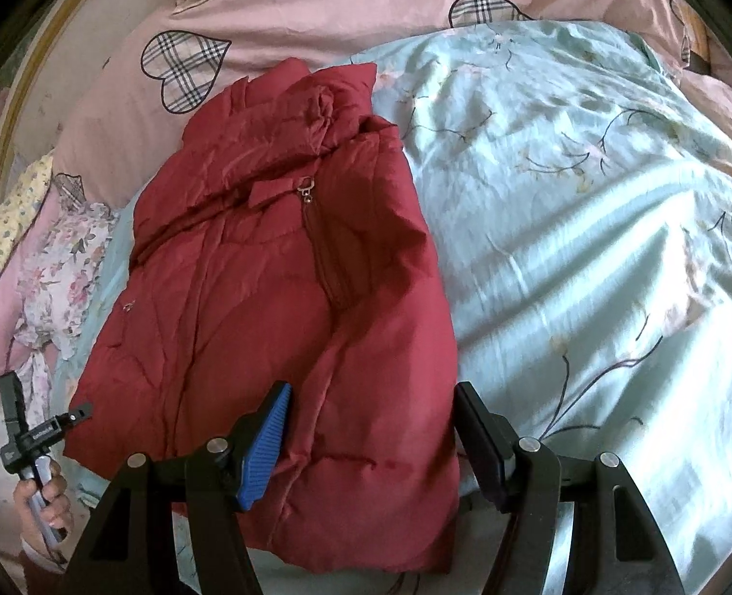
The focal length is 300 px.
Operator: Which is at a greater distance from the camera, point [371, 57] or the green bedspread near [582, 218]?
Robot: point [371, 57]
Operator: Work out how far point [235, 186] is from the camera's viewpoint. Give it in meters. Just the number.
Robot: 0.302
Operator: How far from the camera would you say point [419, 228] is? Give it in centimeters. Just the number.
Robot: 14.1
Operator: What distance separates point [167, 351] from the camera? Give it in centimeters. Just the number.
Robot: 25.7
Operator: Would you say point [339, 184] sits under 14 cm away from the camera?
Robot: nope
